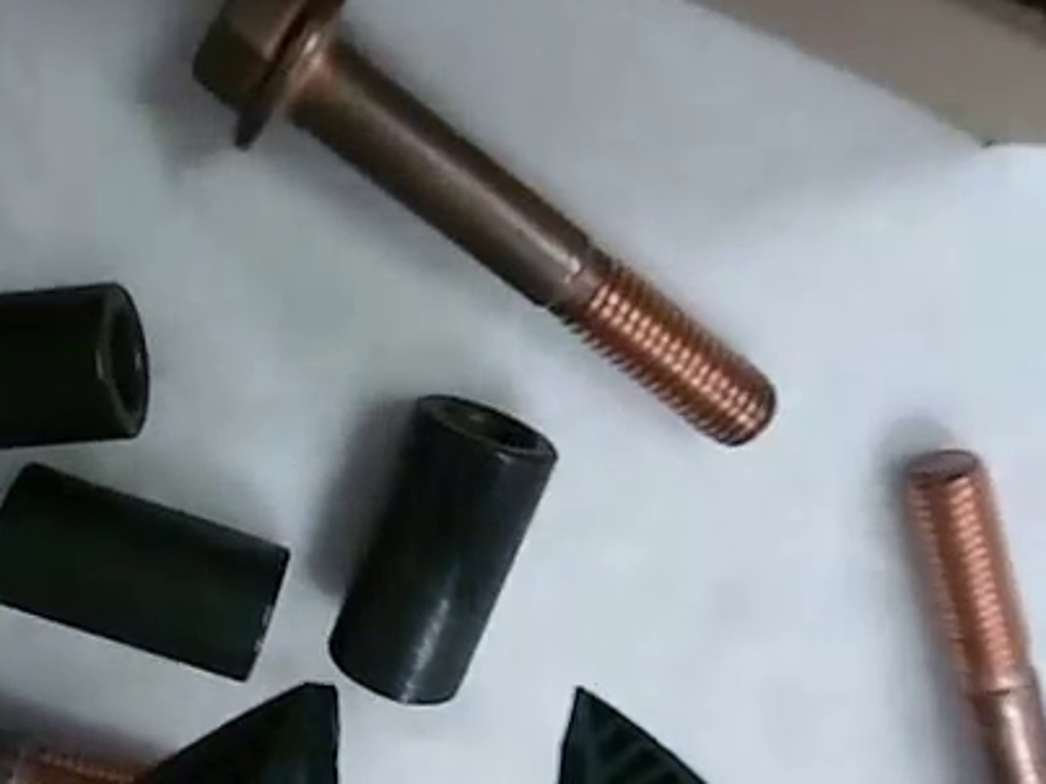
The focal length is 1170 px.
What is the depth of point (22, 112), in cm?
13.5
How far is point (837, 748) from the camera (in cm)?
16.2
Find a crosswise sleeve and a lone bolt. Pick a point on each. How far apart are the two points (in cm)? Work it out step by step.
Crosswise sleeve: at (133, 572), depth ≈ 14.0 cm
Lone bolt: at (1010, 704), depth ≈ 14.9 cm
Offset across the image ≈ 11.1 cm
Depth offset = 14.9 - 14.0 = 0.9 cm
Straight-line distance = sqrt(offset across the image^2 + depth offset^2) = sqrt(11.1^2 + 0.9^2) = 11.1 cm
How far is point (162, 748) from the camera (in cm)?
16.7
